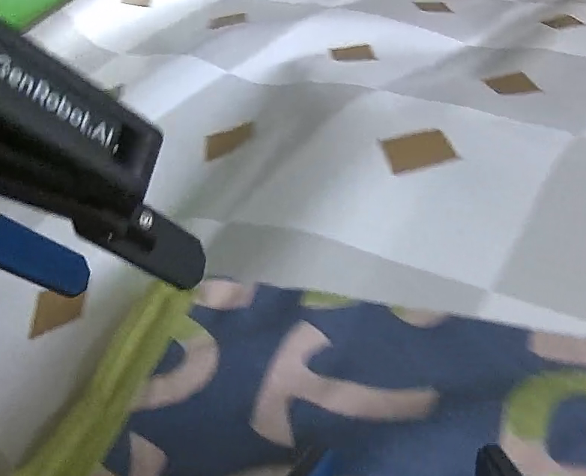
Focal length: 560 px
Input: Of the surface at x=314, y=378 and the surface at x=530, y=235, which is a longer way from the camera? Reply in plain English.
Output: The more distant is the surface at x=530, y=235.
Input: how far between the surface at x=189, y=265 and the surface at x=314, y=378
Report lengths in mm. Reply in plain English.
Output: Approximately 77 mm.
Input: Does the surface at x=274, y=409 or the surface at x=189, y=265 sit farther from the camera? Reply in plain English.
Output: That would be the surface at x=274, y=409.
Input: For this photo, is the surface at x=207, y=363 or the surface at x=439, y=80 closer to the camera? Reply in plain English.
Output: It's the surface at x=207, y=363.
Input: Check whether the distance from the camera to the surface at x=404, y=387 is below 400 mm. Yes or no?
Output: yes
